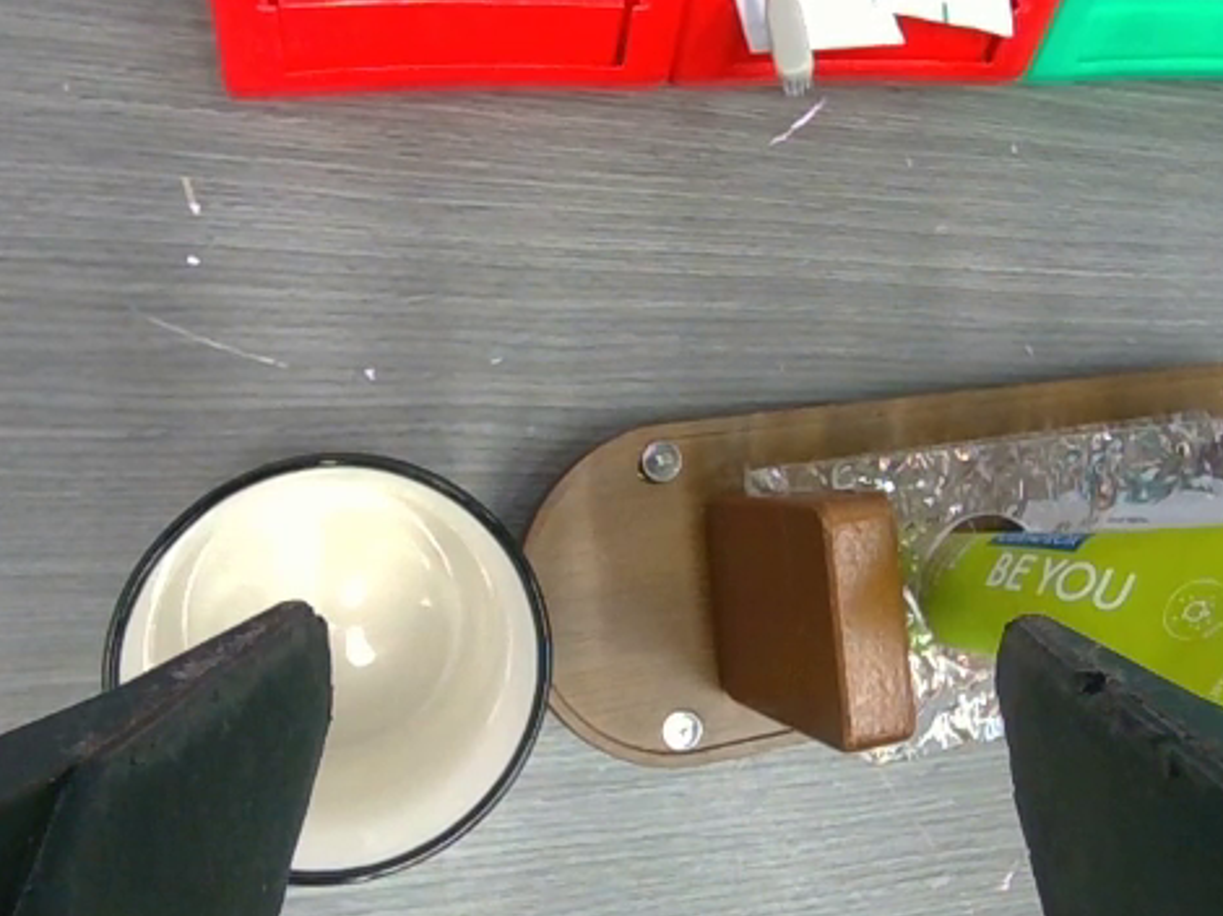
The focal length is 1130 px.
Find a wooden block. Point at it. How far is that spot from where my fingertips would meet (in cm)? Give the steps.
Where the fingertips would meet: pixel (660, 629), depth ≈ 14.9 cm
Wooden block: pixel (813, 618), depth ≈ 26.8 cm
Forward = object depth − fingertip depth = 26.8 − 14.9 = 11.9 cm
Right of the fingertips ≈ 3.4 cm
Down from the fingertips ≈ 1.2 cm
Straight-line distance = √(forward² + right² + down²) = √(11.9² + 3.4² + 1.2²) = 12.4 cm
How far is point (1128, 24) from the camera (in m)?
0.36
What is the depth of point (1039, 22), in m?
0.34
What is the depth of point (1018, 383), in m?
0.40
